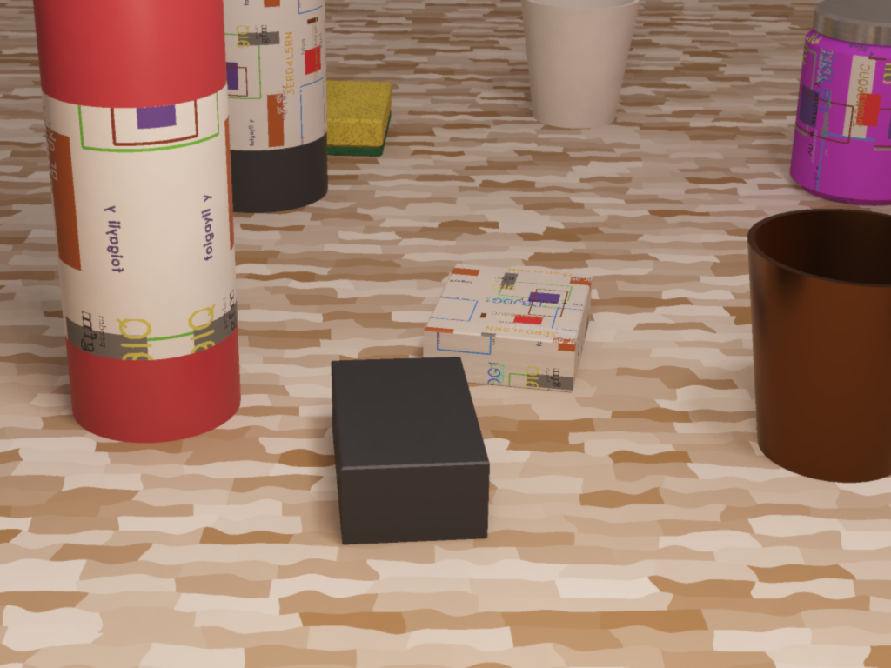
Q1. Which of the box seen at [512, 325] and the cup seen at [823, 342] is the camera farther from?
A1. box

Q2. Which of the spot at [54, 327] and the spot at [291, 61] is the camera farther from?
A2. spot at [291, 61]

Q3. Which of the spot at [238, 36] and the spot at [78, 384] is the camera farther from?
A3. spot at [238, 36]

